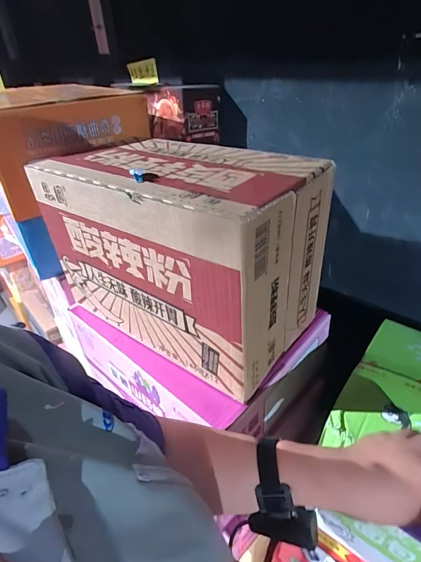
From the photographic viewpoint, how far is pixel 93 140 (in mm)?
642

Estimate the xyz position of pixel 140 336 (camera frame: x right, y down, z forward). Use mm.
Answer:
(-116, 92, 567)

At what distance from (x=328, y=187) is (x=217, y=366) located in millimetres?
282

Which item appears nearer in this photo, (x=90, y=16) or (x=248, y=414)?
(x=248, y=414)

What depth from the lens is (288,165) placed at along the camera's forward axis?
447mm

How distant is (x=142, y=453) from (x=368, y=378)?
1.231 feet

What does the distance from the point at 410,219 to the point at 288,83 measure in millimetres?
402

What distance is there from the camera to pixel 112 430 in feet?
0.825

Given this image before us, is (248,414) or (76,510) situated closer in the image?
(76,510)

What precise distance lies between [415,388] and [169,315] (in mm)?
357

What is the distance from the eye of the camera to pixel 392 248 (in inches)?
27.92

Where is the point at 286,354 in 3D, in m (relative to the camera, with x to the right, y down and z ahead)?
(0.119, 0.115, 0.531)

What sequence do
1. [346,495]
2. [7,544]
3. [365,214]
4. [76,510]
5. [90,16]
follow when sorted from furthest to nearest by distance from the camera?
[90,16], [365,214], [346,495], [76,510], [7,544]

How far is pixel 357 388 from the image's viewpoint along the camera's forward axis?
1.588 ft

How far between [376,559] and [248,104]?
94.2cm

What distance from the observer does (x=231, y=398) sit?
479mm

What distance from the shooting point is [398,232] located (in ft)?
2.321

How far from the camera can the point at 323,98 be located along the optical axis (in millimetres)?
707

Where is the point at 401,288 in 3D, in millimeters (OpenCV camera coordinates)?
(401, 16, 717)

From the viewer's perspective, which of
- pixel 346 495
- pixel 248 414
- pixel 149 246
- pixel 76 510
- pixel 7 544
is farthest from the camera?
pixel 248 414

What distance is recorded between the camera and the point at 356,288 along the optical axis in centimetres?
78.1

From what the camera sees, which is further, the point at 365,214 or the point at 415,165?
the point at 365,214

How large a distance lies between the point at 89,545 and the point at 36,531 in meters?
0.037
